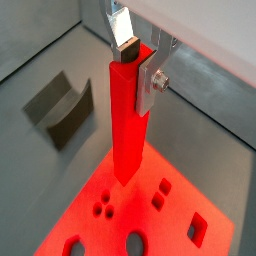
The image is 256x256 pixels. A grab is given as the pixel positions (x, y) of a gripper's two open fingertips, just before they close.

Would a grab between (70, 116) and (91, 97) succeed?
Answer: No

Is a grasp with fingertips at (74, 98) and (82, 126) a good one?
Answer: Yes

